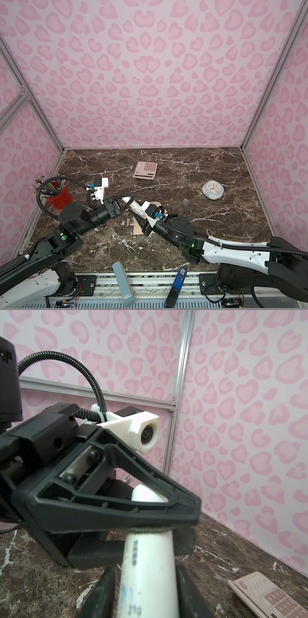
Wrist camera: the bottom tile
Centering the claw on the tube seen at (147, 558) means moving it 0.2cm to the right and 1.7cm up.
